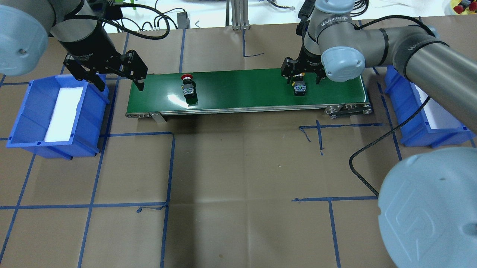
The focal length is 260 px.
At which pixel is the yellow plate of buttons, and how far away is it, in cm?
(460, 7), 112.6 cm
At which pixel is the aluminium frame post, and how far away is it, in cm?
(240, 11), 98.7 cm
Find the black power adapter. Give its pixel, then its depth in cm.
(183, 22), 120.9 cm
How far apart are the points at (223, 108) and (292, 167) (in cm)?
29.3
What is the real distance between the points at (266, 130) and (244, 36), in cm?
42.3
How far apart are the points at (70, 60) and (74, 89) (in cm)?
52.6
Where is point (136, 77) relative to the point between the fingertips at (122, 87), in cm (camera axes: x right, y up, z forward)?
5.3, 1.2, -5.0
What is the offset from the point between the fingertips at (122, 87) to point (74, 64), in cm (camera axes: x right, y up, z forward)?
-5.9, 3.2, -7.9
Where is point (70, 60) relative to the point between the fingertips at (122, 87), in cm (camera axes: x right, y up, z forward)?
-6.2, 3.6, -8.8
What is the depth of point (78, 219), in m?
0.80
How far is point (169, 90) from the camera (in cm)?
88.7
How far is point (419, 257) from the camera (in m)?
0.22
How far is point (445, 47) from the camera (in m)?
0.43
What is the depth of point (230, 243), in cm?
74.3
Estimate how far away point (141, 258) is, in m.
0.74
